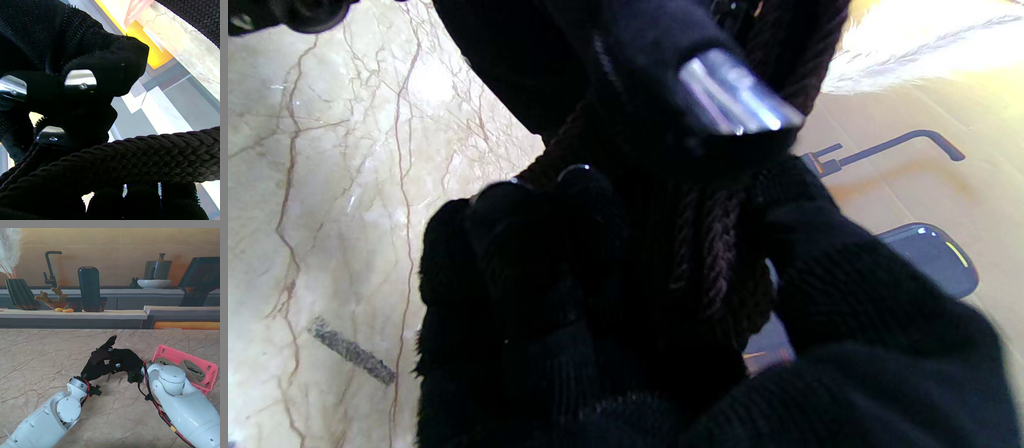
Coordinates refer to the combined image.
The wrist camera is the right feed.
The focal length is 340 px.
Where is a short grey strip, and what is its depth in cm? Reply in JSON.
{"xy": [350, 352], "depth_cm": 17.1}
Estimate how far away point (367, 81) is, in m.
0.23
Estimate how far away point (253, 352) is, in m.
0.14
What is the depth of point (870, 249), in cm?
6.4
